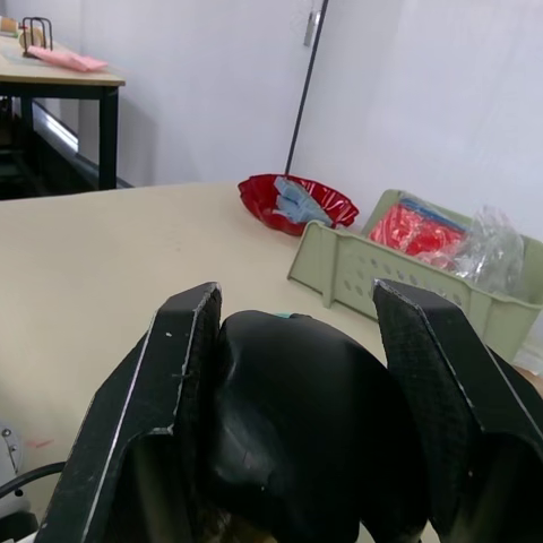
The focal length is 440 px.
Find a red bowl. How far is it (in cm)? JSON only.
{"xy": [263, 201], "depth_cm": 85.4}
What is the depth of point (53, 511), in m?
0.050
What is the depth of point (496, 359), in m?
0.065
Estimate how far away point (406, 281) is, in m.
0.535
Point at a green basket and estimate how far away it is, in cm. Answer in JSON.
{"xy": [423, 266], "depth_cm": 51.8}
